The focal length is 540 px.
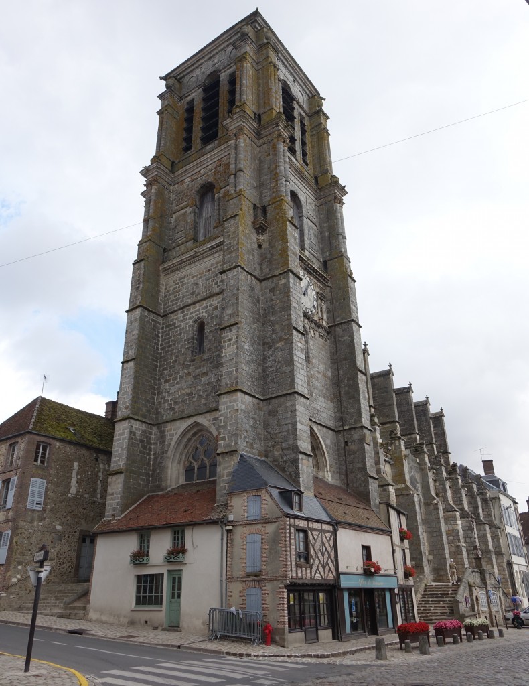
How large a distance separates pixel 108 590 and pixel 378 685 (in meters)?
12.9

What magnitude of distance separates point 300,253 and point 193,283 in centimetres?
529

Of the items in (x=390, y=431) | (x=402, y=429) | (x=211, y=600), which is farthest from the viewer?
(x=402, y=429)

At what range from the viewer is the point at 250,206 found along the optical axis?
24.1 meters

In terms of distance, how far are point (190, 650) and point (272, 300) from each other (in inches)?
519

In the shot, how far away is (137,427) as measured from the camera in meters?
22.1

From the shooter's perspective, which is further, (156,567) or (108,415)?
(108,415)

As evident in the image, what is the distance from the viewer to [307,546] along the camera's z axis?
53.1 ft

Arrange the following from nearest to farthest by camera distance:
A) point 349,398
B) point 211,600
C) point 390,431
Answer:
point 211,600
point 349,398
point 390,431

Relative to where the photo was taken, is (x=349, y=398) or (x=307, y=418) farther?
(x=349, y=398)

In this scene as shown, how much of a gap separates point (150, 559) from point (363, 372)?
12.7m

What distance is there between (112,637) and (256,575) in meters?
4.32

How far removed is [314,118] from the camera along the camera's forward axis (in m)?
33.7

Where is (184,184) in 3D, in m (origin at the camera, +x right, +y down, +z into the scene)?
(-4.27, -8.44, 28.72)

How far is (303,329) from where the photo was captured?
23391mm

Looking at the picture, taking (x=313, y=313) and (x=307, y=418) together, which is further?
(x=313, y=313)

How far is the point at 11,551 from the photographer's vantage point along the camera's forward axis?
20828mm

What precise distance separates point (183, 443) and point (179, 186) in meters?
14.4

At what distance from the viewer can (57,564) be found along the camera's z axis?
872 inches

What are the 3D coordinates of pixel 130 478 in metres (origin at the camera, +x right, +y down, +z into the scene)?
(-5.22, 5.30, 21.06)

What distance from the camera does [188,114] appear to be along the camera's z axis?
32.1 m

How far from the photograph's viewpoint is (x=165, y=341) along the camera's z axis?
80.3 ft

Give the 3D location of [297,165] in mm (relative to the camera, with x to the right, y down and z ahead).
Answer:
(1775, -9487, 28859)
